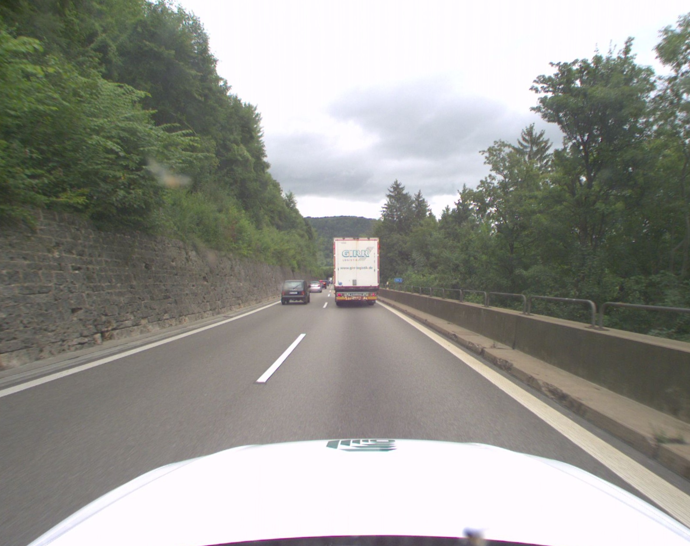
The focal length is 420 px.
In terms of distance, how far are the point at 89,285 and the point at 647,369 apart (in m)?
11.2

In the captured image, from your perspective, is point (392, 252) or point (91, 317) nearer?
point (91, 317)

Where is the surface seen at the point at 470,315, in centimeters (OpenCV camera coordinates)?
(354, 120, 1171)

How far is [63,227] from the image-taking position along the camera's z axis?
10068mm

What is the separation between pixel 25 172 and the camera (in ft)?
29.2

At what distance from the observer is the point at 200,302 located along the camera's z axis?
17.3 meters

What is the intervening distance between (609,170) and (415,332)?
7.79 meters

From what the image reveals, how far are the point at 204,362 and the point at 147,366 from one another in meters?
1.00

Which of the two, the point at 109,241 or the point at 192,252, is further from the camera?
the point at 192,252

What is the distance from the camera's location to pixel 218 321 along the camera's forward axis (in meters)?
16.5

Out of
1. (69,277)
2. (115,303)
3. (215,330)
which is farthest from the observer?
(215,330)

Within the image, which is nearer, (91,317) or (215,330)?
(91,317)

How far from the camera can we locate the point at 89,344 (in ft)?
31.9

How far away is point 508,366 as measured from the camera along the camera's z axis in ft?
22.8

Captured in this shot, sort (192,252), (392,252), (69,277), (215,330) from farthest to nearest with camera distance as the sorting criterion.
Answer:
(392,252) → (192,252) → (215,330) → (69,277)

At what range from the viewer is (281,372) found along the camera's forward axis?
708 cm

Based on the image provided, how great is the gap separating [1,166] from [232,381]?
6.27m

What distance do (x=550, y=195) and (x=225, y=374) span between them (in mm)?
14483

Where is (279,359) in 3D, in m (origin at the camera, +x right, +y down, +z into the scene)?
(-1.28, 1.69, 8.36)

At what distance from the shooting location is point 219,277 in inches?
822

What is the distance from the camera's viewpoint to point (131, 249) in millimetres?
12927

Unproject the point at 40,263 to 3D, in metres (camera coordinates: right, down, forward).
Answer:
(-6.35, -0.20, 8.95)

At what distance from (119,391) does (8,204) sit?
202 inches
